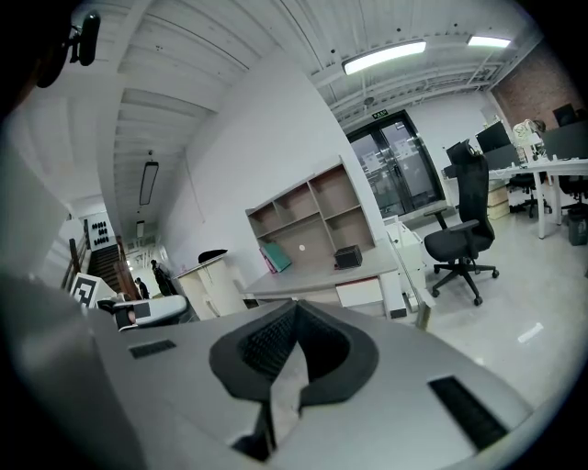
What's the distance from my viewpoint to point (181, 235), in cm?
227.7 centimeters or so.
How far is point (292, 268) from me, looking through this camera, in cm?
Somewhere near 107.3 centimeters.
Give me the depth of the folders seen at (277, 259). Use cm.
It's 114.3 centimeters away.
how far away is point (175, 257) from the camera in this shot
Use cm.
The depth is 274.4 centimeters.
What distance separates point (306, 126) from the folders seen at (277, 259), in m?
Close to 1.088 meters.
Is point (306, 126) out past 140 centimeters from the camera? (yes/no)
no
